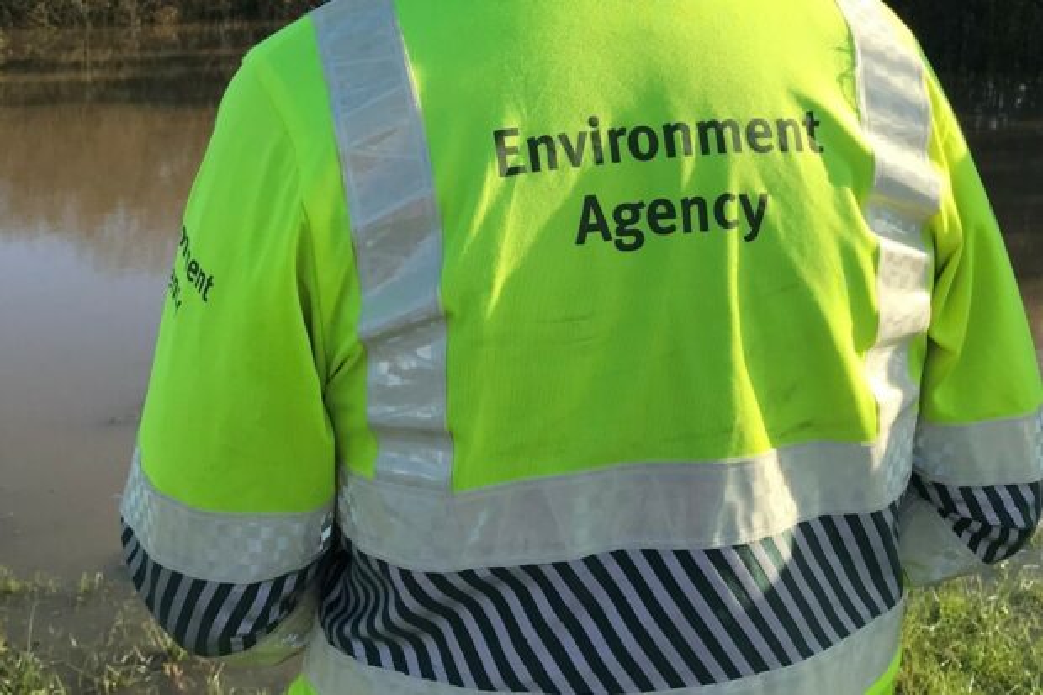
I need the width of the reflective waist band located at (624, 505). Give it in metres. Around 0.05 m across.
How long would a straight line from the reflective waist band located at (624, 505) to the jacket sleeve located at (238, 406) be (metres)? 0.28 m
